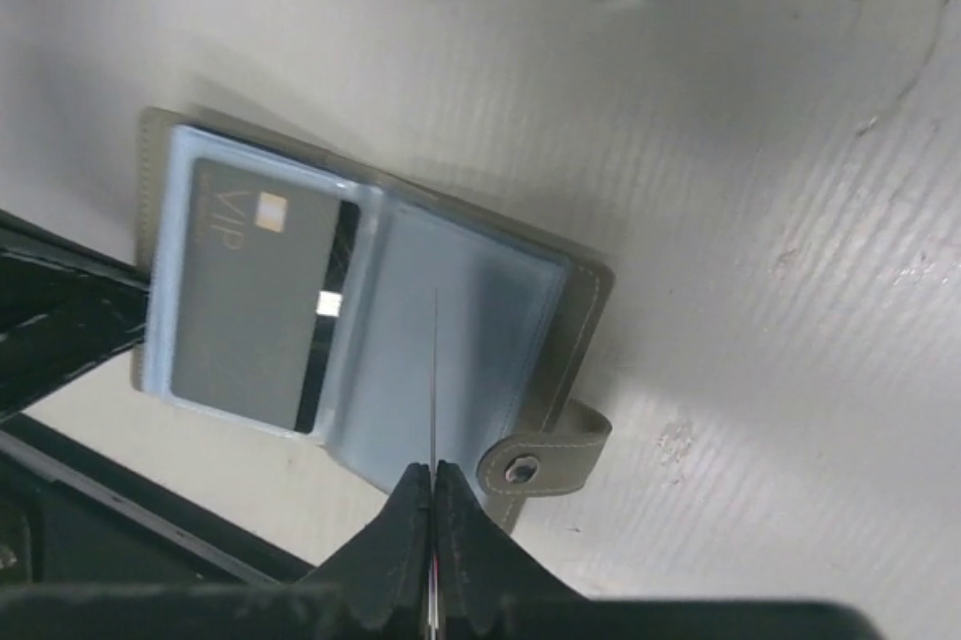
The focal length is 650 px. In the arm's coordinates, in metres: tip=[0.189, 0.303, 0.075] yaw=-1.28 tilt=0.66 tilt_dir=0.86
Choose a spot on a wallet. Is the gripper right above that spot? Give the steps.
Wallet: at (342, 306)
Spot straight below the gripper: (491, 394)
Error right in the picture ≈ -0.054 m
Error up in the picture ≈ 0.020 m
Picture right, in the arm's axes = (cos(yaw), sin(yaw)) = (cos(-1.28), sin(-1.28)) = (0.287, -0.958)
Picture up, in the arm's axes = (-sin(yaw), cos(yaw)) = (0.958, 0.287)
Move = error right × picture right + error up × picture up = -0.054 × (0.287, -0.958) + 0.020 × (0.958, 0.287) = (0.004, 0.057) m
New position = tip + move = (0.189, 0.303) + (0.004, 0.057) = (0.193, 0.360) m
Length of the move = √(0.004² + 0.057²) = 0.057 m
Lined up (within 0.02 m)? 0.057 ≥ 0.02, so no
